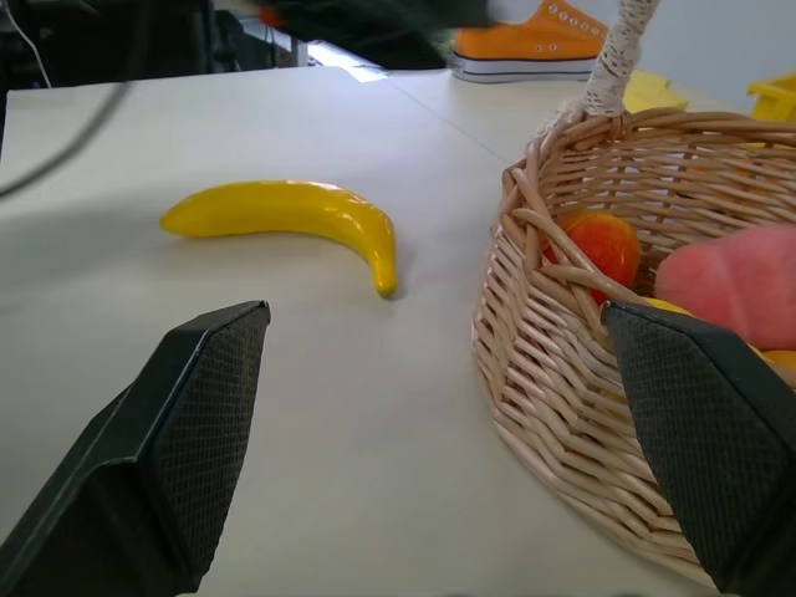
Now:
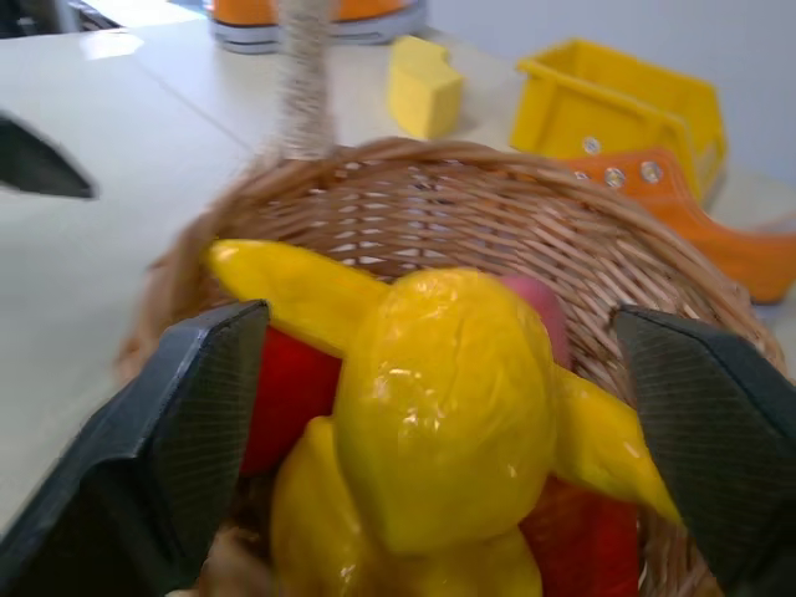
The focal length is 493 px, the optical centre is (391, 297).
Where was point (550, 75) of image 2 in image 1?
[786, 95]
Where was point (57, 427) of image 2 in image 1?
[369, 299]
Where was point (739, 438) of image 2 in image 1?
on the gripper
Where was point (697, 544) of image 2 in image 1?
on the gripper
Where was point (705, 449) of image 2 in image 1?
on the gripper
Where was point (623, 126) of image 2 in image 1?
out of view
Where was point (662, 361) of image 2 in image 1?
on the gripper
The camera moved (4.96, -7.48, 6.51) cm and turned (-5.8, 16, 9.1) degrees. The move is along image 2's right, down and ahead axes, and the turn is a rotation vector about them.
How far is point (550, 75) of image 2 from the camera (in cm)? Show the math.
In image 1: (786, 95)
Lens distortion: small
Without the rotation = (786, 95) rotated by (5.8, -16, -9.1) degrees = (576, 26)
Shift in y = 26 - 75 = -49 px
Pixels from centre = 26 - 297 = -271 px
Depth = (focal length · move down - pixels from centre · move ahead) / shift = (493 · (-7.48) - (-271) · 6.51) / (-49) = (-3687.64 - (-1764.21)) / (-49) = -1923.43 / (-49) = 39.3 cm
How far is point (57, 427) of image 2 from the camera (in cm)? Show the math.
In image 1: (369, 299)
Lens distortion: small
Without the rotation = (369, 299) rotated by (5.8, -16, -9.1) degrees = (222, 263)
Shift in x = 222 - 57 = 165 px
Pixels from centre = 222 - 391 = -169 px
Depth = (focal length · move right - pixels from centre · move ahead) / shift = (493 · 4.96 - (-169) · 6.51) / 165 = (2445.28 - (-1100.19)) / 165 = 3545.47 / 165 = 21.5 cm
